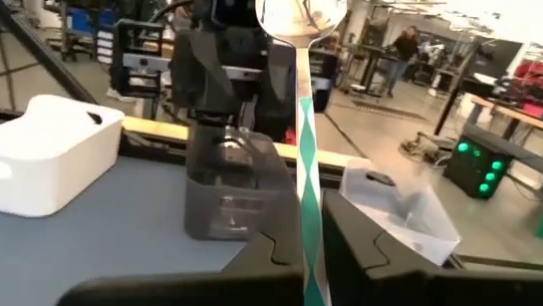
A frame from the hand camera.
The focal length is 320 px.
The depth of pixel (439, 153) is 359 cm.
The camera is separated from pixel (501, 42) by 333 cm.
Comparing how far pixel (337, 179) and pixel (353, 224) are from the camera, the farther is pixel (337, 179).
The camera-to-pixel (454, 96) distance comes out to 364 cm.
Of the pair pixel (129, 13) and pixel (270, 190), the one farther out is pixel (129, 13).
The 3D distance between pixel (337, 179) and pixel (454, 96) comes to 366 cm.
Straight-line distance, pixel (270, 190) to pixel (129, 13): 219 cm.
